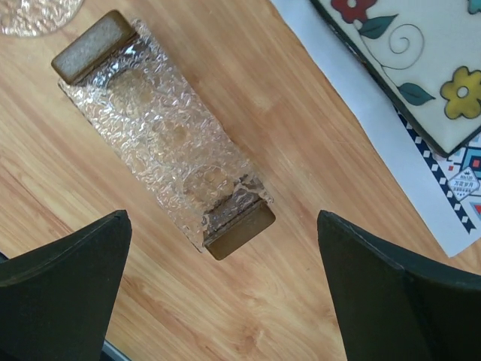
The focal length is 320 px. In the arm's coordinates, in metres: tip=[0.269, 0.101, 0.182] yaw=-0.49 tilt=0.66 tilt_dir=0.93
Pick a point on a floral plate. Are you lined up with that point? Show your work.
Floral plate: pixel (452, 54)
Spot straight below the gripper: (201, 159)
Error right in the picture ≈ 0.236 m
Error up in the picture ≈ 0.095 m
Picture right, in the arm's axes = (cos(yaw), sin(yaw)) = (cos(-0.49), sin(-0.49)) = (0.882, -0.471)
Picture up, in the arm's axes = (-sin(yaw), cos(yaw)) = (0.471, 0.882)
Move = error right * picture right + error up * picture up = 0.236 * (0.882, -0.471) + 0.095 * (0.471, 0.882) = (0.253, -0.027) m
Goal = tip + move = (0.269, 0.101) + (0.253, -0.027) = (0.522, 0.074) m
Distance to move = sqrt(0.253^2 + (-0.027)^2) = 0.254 m
Lined up (within 0.02 m)? 0.254 >= 0.02, so no
